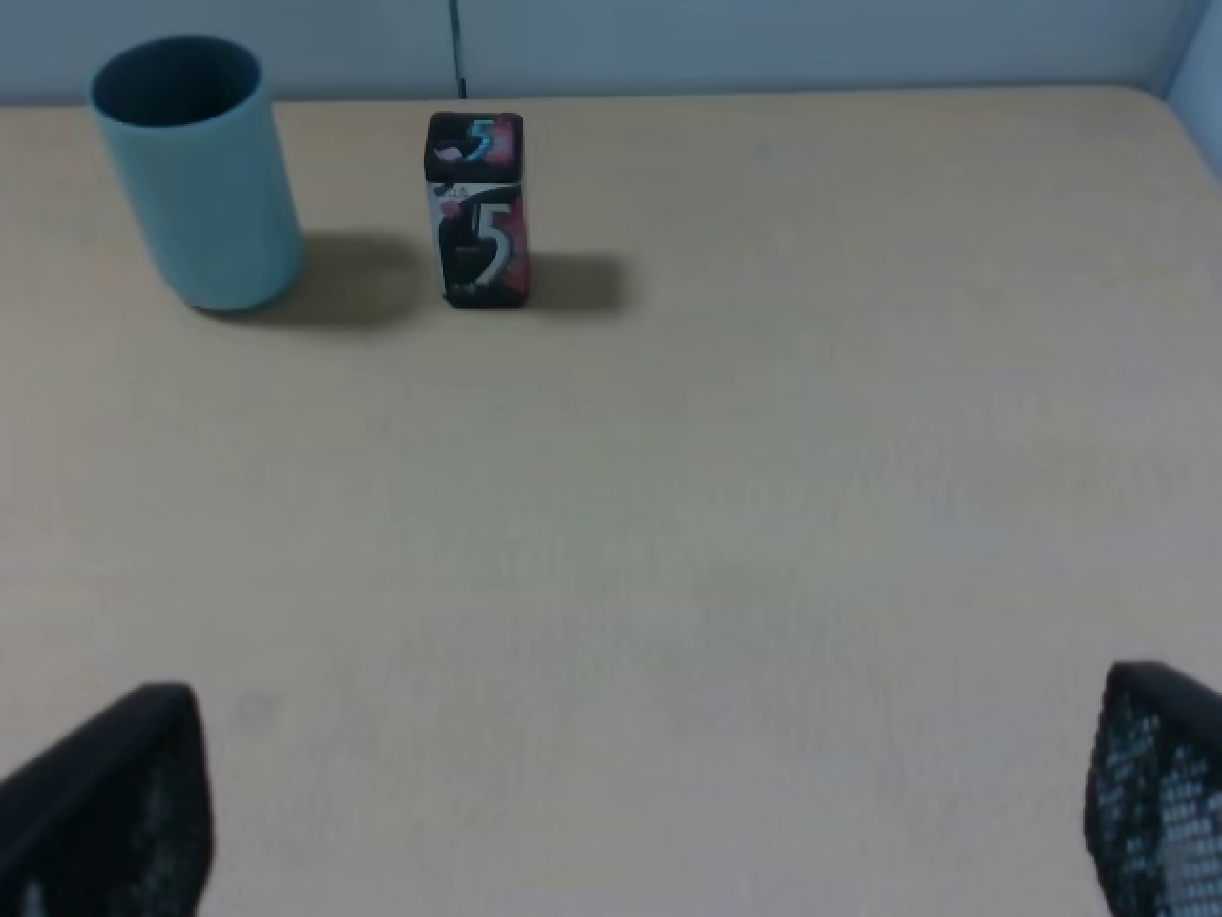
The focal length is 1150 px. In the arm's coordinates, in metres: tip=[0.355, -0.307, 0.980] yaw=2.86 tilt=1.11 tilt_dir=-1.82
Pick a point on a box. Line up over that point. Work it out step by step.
Box: at (476, 209)
Going straight down, the gripper lands: below the image
Offset right in the image ~ -0.073 m
Offset up in the image ~ 0.361 m
Image right, in the arm's axes = (cos(yaw), sin(yaw)) = (cos(2.86), sin(2.86)) = (-0.961, 0.278)
Image up, in the arm's axes = (-sin(yaw), cos(yaw)) = (-0.278, -0.961)
Move = offset right * image right + offset up * image up = -0.073 * (-0.961, 0.278) + 0.361 * (-0.278, -0.961) = (-0.030, -0.367) m
Goal = tip + move = (0.355, -0.307) + (-0.030, -0.367) = (0.325, -0.674) m
Distance to move = sqrt((-0.030)**2 + (-0.367)**2) = 0.368 m
Lined up to begin with (within 0.02 m)? 0.368 >= 0.02, so no
